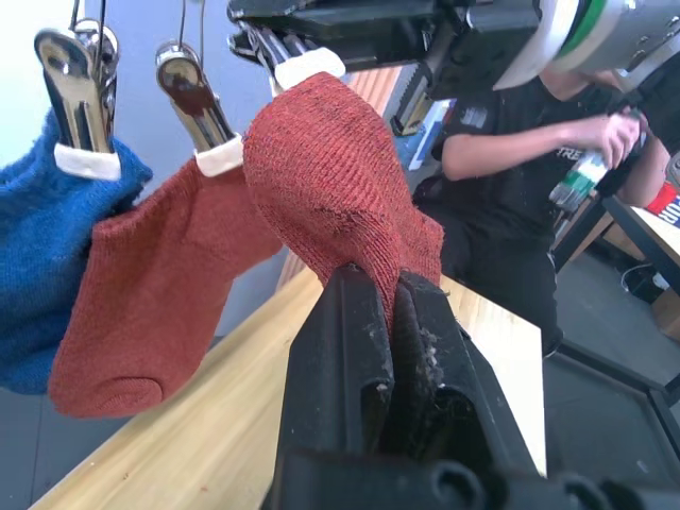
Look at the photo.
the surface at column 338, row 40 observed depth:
0.144 m
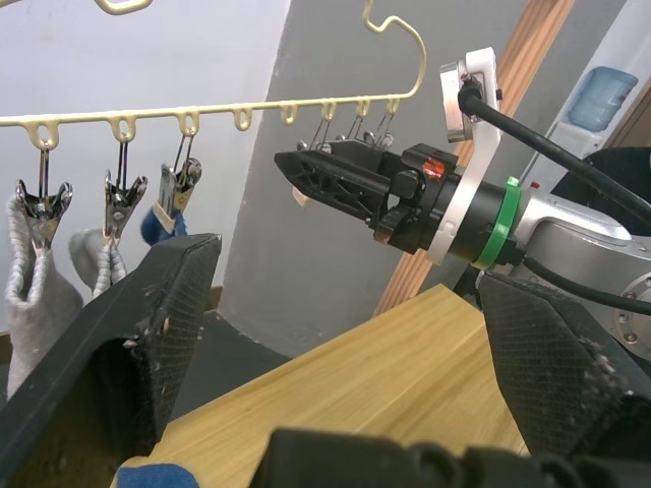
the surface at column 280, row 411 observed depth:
0.377 m
